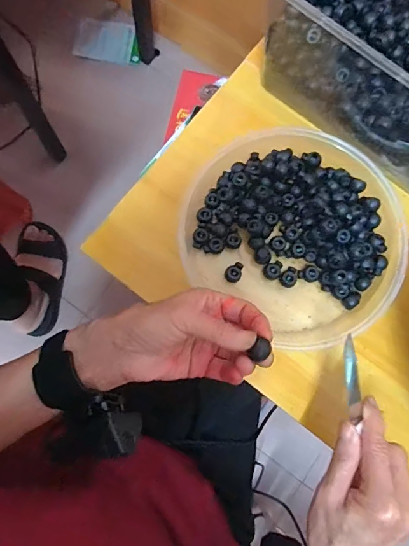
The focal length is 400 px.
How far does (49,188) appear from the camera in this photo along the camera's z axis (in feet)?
3.420

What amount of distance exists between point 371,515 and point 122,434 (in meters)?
0.183

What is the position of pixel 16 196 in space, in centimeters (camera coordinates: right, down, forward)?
(-45.2, -18.4, 94.7)

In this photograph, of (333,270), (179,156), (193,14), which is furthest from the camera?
(193,14)

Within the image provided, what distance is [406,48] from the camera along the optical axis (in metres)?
0.413

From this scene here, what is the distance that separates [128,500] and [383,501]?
20.1cm

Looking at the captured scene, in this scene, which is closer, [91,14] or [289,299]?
[289,299]

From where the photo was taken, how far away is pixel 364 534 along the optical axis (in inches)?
11.23

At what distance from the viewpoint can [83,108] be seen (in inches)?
41.23

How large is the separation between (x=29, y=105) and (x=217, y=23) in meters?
0.535

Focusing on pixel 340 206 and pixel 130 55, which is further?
pixel 130 55

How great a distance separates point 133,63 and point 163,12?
5.82 inches

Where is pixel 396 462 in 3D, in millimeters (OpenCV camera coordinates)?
(147, 145, 310)

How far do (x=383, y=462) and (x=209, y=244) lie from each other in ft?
0.805

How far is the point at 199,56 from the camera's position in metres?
1.072

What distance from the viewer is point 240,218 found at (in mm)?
419

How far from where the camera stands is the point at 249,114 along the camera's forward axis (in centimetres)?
51.7

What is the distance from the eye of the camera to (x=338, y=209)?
0.418m

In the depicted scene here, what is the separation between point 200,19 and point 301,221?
822mm

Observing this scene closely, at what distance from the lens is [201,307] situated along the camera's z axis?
1.014ft

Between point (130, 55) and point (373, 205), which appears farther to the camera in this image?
point (130, 55)

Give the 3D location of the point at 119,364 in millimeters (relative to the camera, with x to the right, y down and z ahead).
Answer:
(-61, 66, 286)

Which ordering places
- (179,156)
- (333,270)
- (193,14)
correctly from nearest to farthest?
(333,270), (179,156), (193,14)
